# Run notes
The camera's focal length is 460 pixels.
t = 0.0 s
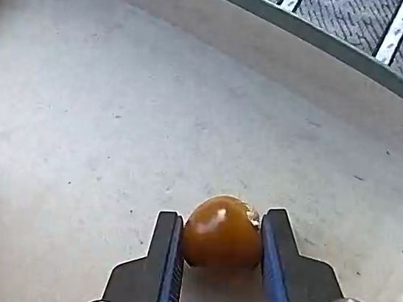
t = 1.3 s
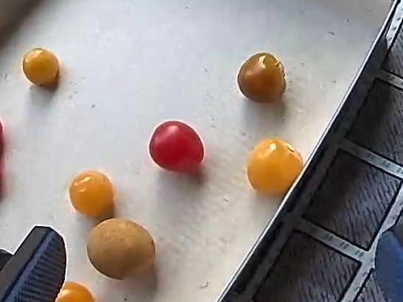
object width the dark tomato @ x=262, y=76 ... 0.023 metres
